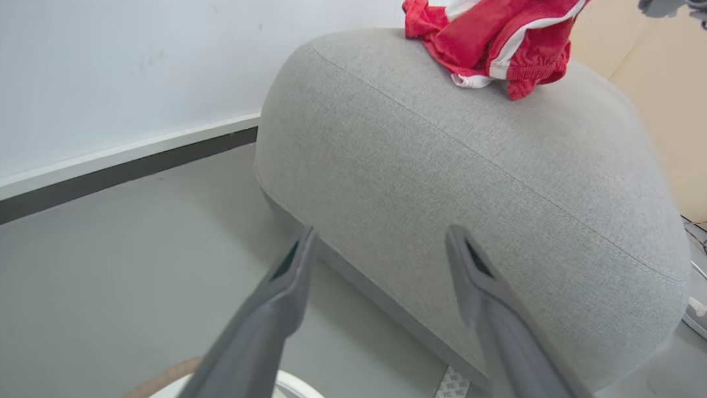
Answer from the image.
The seat located at [465, 190] from the clothing located at [511, 20], distance? Tell me briefly. Around 192 millimeters.
The beige panel located at [706, 125] farther than the seat located at [465, 190] by? Tell me briefly. About 756 millimeters further away.
The spot at pixel [499, 323] — depth? Tell me briefly. Close to 70 millimeters.
